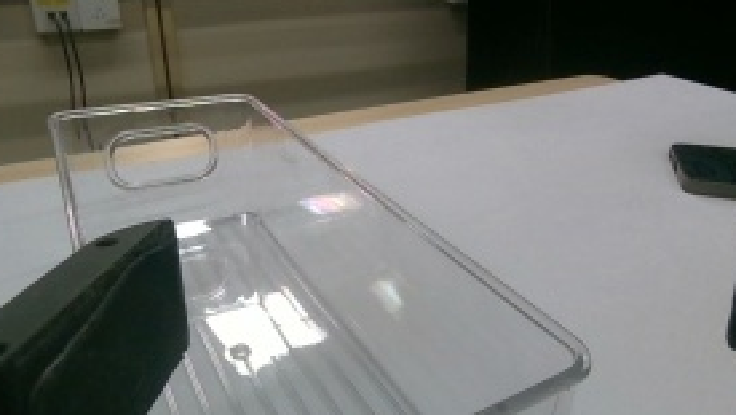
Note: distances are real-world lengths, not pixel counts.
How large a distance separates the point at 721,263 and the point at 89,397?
328 mm

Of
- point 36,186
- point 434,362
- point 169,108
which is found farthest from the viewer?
point 36,186

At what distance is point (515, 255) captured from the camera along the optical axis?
1.033 ft

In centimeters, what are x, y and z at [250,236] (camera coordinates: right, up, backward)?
(-6.6, -1.7, -33.2)

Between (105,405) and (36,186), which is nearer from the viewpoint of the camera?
(105,405)

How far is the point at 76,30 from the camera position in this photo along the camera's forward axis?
1370 millimetres

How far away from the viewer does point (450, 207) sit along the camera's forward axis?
367 millimetres

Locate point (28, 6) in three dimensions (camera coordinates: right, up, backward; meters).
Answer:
(-0.745, 0.442, -1.305)

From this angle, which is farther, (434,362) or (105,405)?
(434,362)

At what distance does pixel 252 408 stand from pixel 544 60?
160.8 centimetres

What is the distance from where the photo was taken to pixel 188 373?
23.7 cm

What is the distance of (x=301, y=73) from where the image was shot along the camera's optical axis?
5.809 feet

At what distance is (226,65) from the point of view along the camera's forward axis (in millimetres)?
1632

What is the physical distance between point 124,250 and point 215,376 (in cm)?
16.9

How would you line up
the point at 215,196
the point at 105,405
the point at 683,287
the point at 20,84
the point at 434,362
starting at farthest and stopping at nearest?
the point at 20,84 → the point at 215,196 → the point at 683,287 → the point at 434,362 → the point at 105,405

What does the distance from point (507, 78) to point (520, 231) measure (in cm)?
138.7

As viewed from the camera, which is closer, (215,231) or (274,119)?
(274,119)

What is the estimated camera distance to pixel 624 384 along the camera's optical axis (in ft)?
0.737

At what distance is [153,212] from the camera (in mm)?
330

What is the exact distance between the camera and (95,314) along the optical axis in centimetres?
7.0

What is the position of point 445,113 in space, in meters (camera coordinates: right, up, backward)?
(0.074, 0.089, -0.546)

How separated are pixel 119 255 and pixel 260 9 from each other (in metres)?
1.668
